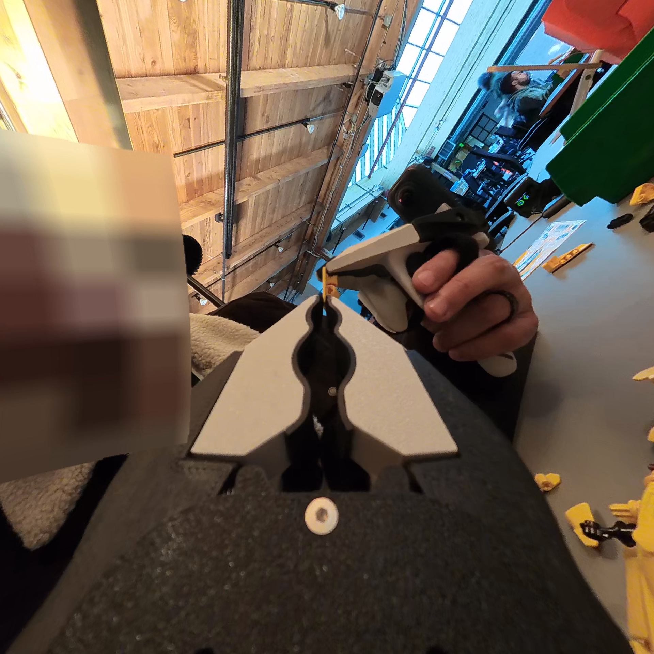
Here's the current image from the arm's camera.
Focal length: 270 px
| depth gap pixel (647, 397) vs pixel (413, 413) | 96 mm. |
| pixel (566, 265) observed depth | 361 mm. |
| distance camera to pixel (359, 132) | 4863 mm. |
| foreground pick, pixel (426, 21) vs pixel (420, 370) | Pixel (420, 370). |
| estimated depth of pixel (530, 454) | 214 mm. |
